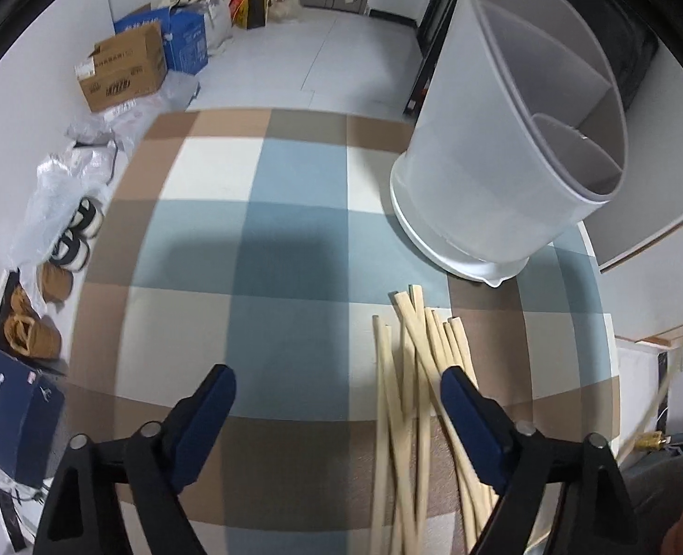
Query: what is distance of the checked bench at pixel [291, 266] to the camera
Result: about 15.5 centimeters
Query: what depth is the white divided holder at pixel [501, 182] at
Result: about 9.9 centimeters
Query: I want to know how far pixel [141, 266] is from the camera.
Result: about 13.7 centimeters
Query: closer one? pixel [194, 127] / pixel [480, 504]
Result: pixel [480, 504]
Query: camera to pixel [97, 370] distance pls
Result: about 10.8 centimeters
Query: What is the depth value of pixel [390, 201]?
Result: about 18.6 centimeters
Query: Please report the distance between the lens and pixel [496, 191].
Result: about 10.3 centimeters
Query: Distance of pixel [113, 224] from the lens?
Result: about 14.2 centimeters
